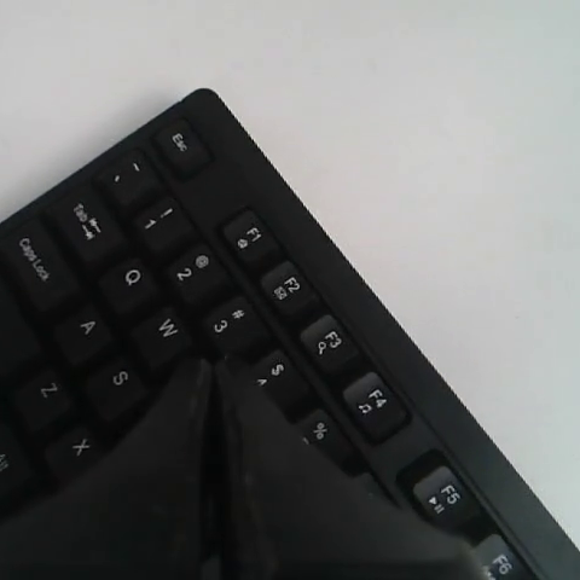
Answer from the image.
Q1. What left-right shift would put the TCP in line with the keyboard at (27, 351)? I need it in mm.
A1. left 53 mm

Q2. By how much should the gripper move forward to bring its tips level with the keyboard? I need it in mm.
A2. 56 mm

